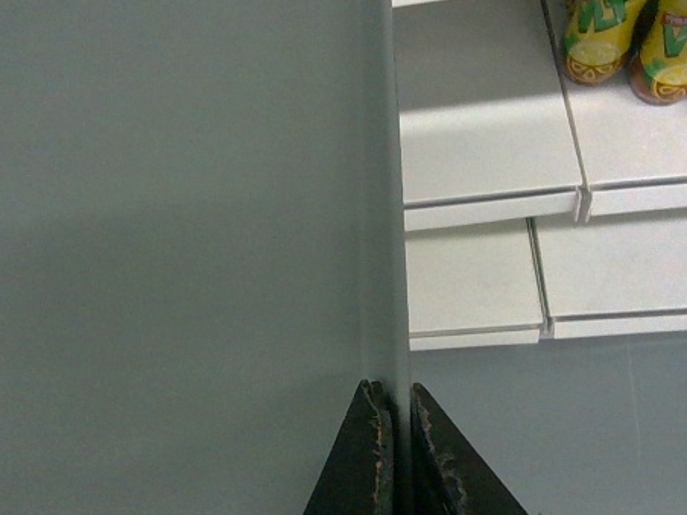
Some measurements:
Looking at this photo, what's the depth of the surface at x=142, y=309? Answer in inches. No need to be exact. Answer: 5 inches
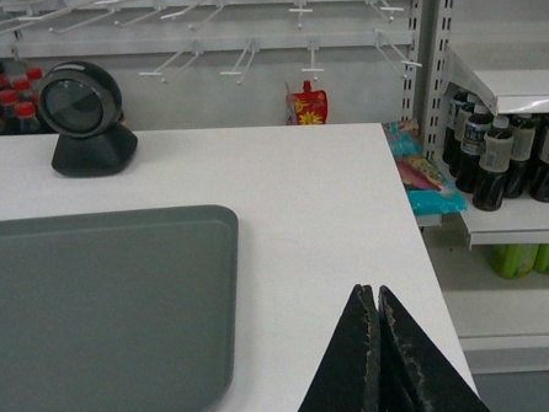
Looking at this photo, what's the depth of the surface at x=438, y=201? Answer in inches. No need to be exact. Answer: 36 inches
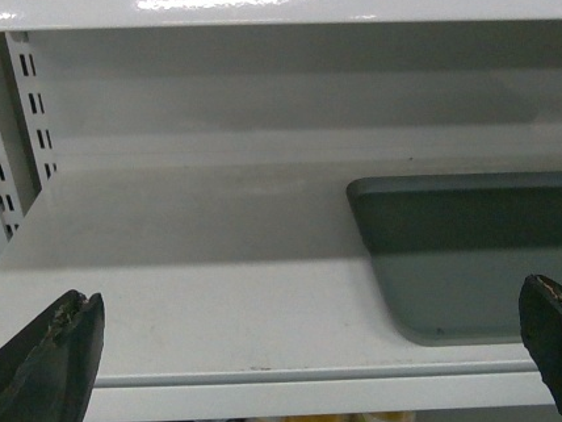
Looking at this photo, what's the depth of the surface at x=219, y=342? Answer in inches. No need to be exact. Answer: 17 inches
